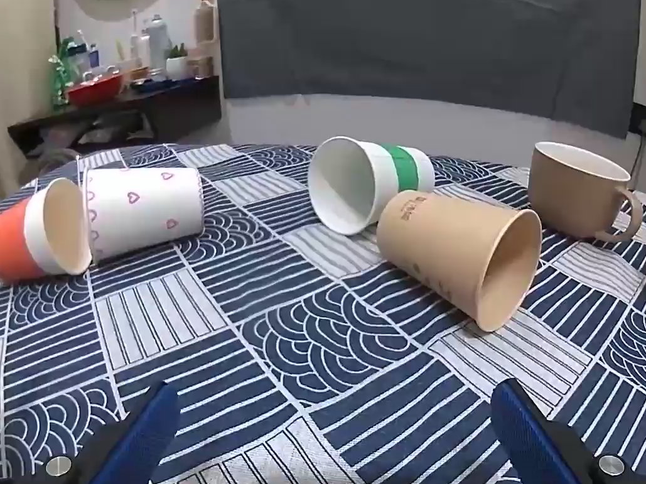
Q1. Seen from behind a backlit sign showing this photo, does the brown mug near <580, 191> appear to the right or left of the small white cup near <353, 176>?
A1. Left

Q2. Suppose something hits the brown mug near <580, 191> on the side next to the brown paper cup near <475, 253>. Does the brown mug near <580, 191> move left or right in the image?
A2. Right

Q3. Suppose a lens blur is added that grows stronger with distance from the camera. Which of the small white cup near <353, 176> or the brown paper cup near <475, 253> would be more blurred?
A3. The small white cup

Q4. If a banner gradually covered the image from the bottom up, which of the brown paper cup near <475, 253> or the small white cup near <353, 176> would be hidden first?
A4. The brown paper cup

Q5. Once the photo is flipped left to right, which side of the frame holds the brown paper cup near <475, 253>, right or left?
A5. Left

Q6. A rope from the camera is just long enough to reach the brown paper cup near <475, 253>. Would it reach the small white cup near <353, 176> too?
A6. No

